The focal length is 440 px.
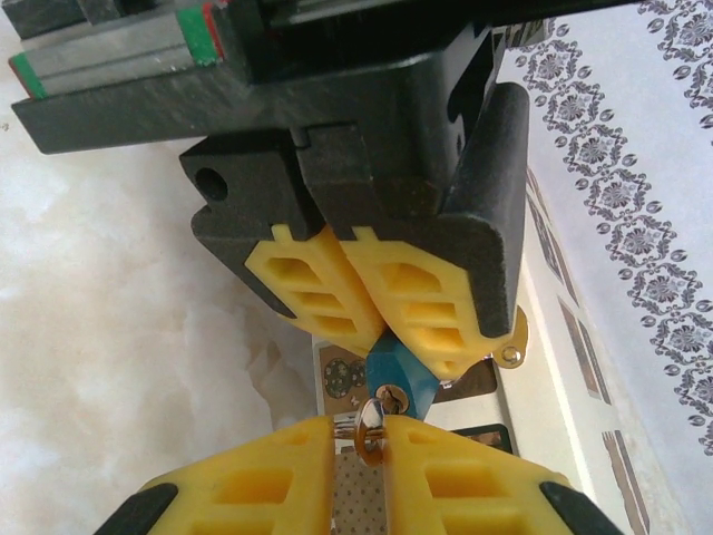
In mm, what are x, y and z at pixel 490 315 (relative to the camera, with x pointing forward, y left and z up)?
(78, -24, -8)

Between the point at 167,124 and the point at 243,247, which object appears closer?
the point at 167,124

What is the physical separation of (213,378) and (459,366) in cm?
12.1

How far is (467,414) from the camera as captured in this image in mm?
128

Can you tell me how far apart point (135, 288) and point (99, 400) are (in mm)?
46

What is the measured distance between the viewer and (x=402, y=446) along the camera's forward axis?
0.247ft

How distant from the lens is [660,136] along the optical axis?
18.85 inches

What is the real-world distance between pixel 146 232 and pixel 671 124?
0.536 metres

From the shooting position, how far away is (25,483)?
0.439 ft

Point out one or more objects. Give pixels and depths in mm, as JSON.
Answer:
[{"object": "small key", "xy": [369, 427], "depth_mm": 95}, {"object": "blue padlock", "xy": [399, 373], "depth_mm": 99}]

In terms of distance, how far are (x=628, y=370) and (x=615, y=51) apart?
0.374 metres

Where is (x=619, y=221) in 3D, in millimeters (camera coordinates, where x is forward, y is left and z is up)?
(514, -311, 60)

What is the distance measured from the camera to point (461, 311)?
0.080 metres

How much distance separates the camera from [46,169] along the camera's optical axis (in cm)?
17.2

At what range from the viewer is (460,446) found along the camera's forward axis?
75mm

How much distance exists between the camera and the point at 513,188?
6.6 centimetres

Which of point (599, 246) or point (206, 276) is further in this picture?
point (599, 246)

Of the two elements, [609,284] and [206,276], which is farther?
[609,284]
